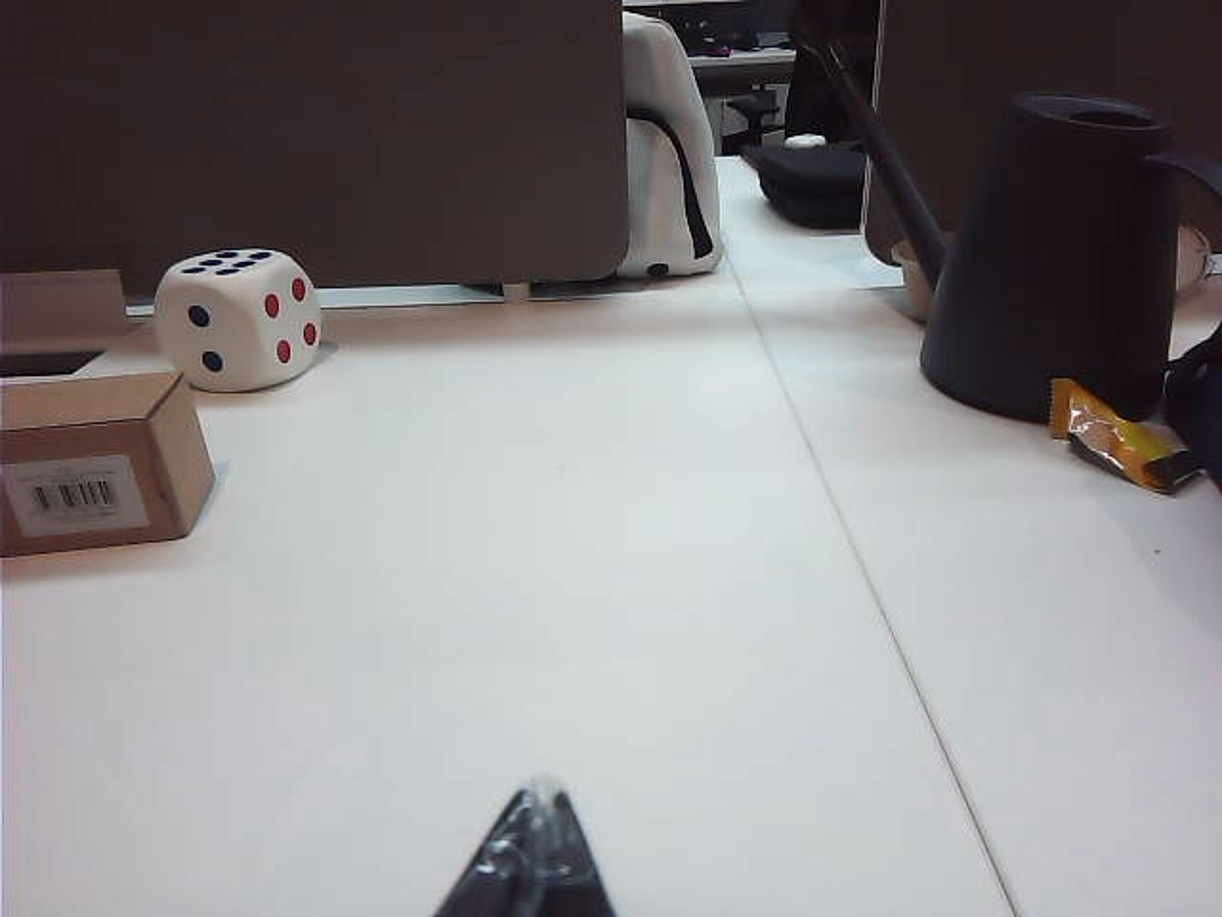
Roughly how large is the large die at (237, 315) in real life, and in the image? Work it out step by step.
Physical span ~ 10.0 cm
Edge pixels: (237, 251), (237, 390)
Span in pixels = 390 - 251 = 139 px
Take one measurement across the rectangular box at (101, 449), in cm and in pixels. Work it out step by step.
Physical span ~ 8.6 cm
Edge pixels: (95, 379), (109, 542)
Span in pixels = sqrt((109 - 95)**2 + (542 - 379)**2) = 164 px
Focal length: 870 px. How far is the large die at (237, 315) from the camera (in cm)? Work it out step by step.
Depth = focal length * physical span / span in pixels = 870 * 10.0 / 139 = 62.6 cm
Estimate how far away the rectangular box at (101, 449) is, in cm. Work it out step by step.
Depth = focal length * physical span / span in pixels = 870 * 8.6 / 164 = 45.6 cm
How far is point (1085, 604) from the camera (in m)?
0.37
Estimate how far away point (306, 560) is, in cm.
42.1
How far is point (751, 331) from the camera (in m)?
0.69
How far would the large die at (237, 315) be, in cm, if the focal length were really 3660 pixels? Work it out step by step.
Depth = focal length * physical span / span in pixels = 3660 * 10.0 / 139 = 263.3 cm
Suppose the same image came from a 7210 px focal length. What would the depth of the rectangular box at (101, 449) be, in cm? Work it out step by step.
Depth = focal length * physical span / span in pixels = 7210 * 8.6 / 164 = 378.1 cm
